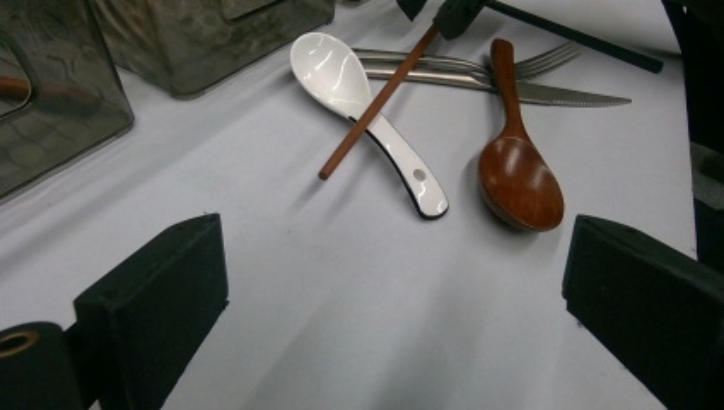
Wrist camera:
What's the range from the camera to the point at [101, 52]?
155 mm

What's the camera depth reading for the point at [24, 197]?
150 mm

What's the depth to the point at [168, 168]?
170 mm

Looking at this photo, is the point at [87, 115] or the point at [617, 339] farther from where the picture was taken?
the point at [87, 115]

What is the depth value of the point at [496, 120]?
229 mm

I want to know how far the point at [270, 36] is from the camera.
233 mm

